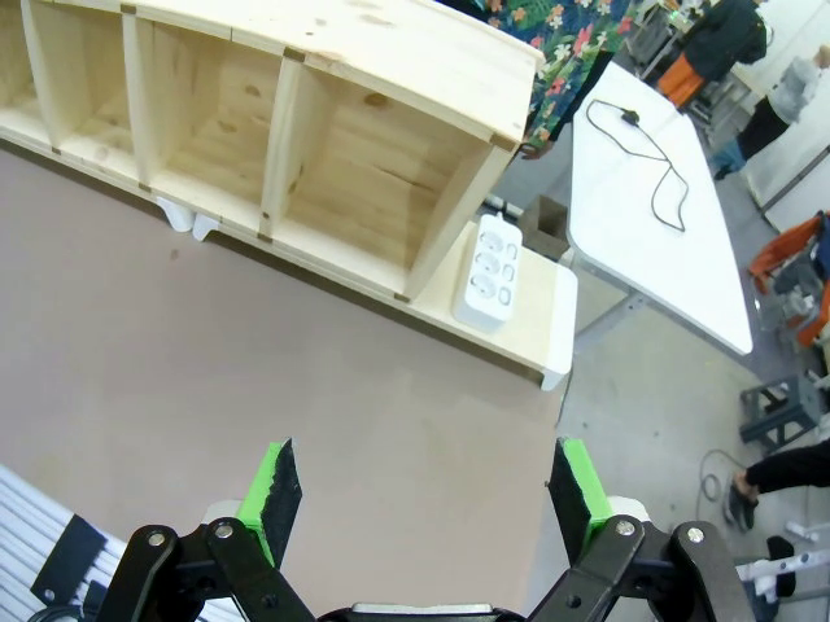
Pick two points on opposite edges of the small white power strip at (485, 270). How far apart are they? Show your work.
Actual size ≈ 7.9 cm
Endpoints: (462, 265), (517, 278)
Apparent size = √((517 - 462)² + (278 - 265)²) = 57 px
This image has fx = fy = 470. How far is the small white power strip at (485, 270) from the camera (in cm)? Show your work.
Depth = focal length × actual size / apparent size = 470 × 7.9 / 57 = 65.1 cm
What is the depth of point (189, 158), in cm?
56.8
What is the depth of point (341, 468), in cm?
53.0
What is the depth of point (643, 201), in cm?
108.4
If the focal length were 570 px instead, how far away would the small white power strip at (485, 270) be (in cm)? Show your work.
Depth = focal length × actual size / apparent size = 570 × 7.9 / 57 = 79.0 cm
